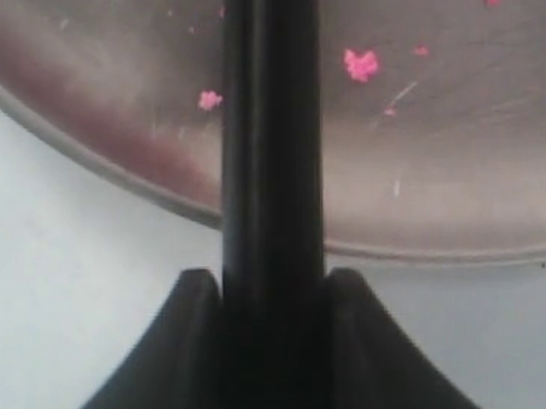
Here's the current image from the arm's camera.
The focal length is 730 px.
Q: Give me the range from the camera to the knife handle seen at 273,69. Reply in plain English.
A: The distance from the camera to the knife handle seen at 273,69 is 4.5 in.
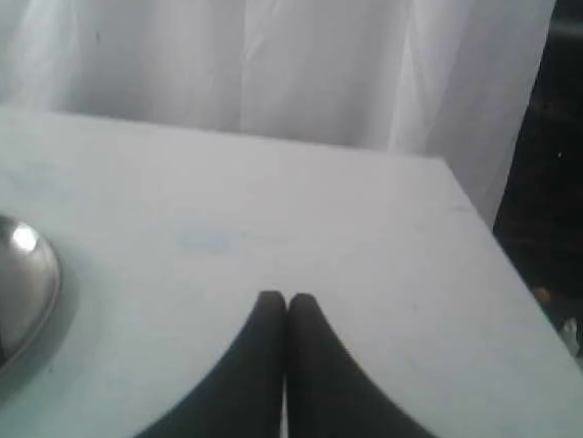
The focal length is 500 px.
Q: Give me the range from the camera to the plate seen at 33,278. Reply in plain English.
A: The distance from the camera to the plate seen at 33,278 is 16.4 in.
